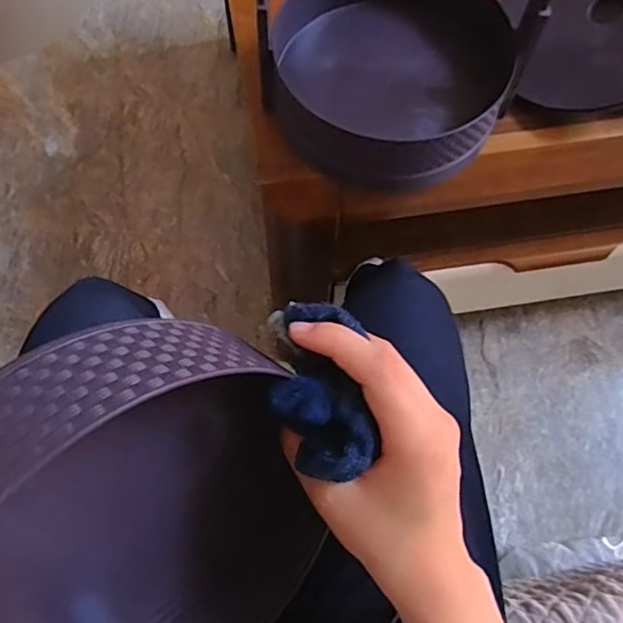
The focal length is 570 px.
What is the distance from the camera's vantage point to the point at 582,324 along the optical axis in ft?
3.337

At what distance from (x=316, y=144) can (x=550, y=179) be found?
9.63 inches

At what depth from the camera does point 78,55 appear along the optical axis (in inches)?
49.47

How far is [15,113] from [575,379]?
46.85 inches

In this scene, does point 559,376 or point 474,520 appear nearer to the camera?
point 474,520

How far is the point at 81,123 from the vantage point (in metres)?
1.186

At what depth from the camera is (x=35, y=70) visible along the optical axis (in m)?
1.241

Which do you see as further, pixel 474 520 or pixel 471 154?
pixel 471 154

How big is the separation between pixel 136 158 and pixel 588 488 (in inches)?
39.65

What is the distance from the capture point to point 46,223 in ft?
3.497

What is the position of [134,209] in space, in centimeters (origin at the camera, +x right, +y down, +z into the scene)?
(-33.7, -19.2, 109.5)

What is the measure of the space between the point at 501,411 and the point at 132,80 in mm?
990

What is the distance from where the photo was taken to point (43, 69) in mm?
1244

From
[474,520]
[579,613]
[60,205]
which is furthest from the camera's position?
[60,205]

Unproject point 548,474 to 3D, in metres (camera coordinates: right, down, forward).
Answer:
(0.380, 0.264, 0.920)

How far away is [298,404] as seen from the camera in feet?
0.777

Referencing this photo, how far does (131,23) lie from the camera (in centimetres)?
128.7

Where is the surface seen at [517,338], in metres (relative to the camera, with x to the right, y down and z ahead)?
(0.357, 0.050, 1.009)

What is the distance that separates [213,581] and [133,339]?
0.586 ft

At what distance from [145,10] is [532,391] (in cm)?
113.3

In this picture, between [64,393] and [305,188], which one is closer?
[64,393]

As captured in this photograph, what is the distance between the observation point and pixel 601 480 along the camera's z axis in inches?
36.19

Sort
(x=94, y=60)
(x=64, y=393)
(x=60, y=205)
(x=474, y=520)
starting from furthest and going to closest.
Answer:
(x=94, y=60) → (x=60, y=205) → (x=474, y=520) → (x=64, y=393)
